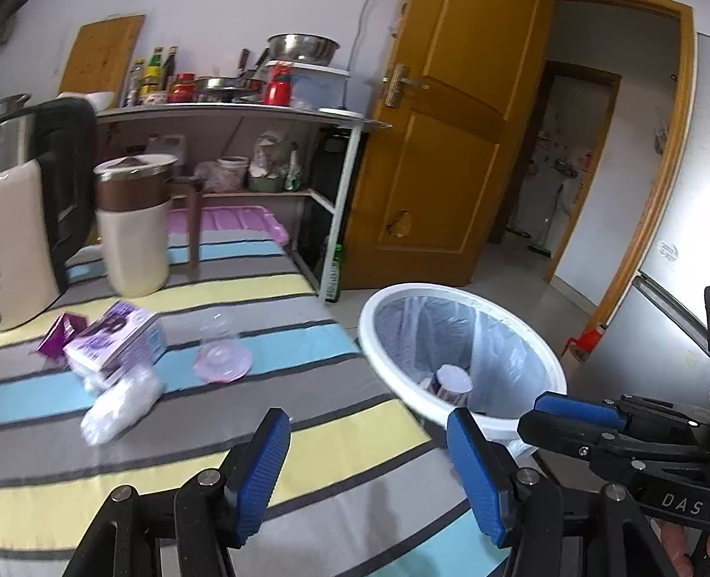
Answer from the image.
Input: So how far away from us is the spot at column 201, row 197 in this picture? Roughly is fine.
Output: 27 cm
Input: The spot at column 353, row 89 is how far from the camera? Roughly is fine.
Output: 126 cm
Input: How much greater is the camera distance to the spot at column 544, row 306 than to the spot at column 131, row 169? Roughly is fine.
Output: 166 cm
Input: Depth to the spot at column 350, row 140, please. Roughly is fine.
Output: 95 cm
